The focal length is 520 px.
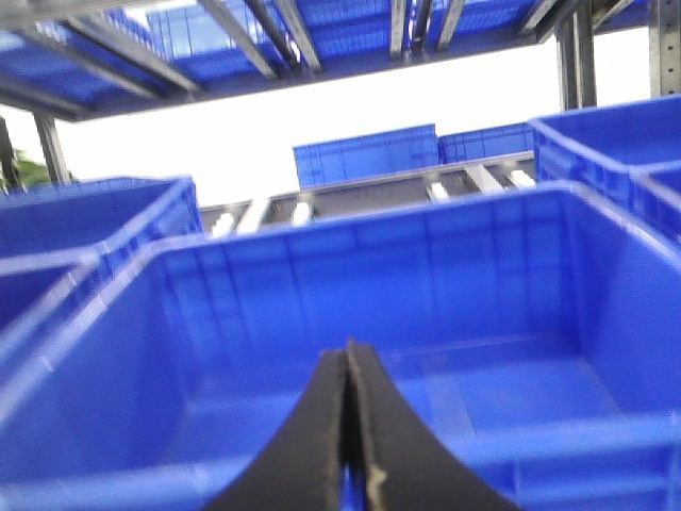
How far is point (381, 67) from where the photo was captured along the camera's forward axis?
193.4 cm

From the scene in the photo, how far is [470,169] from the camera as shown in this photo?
110.1 centimetres

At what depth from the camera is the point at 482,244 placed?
50.6cm

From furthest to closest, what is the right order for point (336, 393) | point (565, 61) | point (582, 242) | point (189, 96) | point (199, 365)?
point (189, 96) > point (565, 61) > point (199, 365) > point (582, 242) > point (336, 393)

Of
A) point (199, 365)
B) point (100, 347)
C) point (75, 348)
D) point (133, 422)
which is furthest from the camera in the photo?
point (199, 365)

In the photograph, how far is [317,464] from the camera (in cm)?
7.2

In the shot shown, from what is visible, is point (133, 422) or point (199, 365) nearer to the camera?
point (133, 422)

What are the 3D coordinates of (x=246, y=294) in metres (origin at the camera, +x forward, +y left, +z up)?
(0.535, 0.101, -0.051)

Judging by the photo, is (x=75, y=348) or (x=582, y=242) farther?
(x=582, y=242)

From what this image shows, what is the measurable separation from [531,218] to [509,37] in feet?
5.118

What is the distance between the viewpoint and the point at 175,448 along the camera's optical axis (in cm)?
48.0

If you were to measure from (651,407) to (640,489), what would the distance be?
0.185m

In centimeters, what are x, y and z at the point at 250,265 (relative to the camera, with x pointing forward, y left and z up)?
(52.3, 9.4, -2.1)

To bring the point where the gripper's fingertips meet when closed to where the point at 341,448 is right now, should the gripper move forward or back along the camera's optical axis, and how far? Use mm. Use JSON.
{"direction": "back", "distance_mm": 36}

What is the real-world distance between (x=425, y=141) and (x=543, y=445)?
1.302 meters

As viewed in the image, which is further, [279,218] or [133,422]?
[279,218]

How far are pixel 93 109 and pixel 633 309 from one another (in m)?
2.206

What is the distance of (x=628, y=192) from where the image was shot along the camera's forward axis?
1.604 feet

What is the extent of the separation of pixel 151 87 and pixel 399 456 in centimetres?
212.5

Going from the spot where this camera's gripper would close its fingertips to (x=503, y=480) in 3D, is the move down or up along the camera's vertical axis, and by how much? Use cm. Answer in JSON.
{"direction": "down", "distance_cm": 6.9}

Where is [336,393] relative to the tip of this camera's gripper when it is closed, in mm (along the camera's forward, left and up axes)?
(-26, 2, 6)

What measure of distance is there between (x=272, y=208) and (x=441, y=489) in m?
1.108

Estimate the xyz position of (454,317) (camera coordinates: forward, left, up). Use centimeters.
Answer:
(53.6, -11.4, -7.6)

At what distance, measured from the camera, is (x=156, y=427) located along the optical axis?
466 millimetres

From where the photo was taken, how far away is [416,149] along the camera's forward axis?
1.462 metres

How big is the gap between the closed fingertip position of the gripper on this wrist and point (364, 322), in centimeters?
42.8

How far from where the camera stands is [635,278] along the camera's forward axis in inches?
14.80
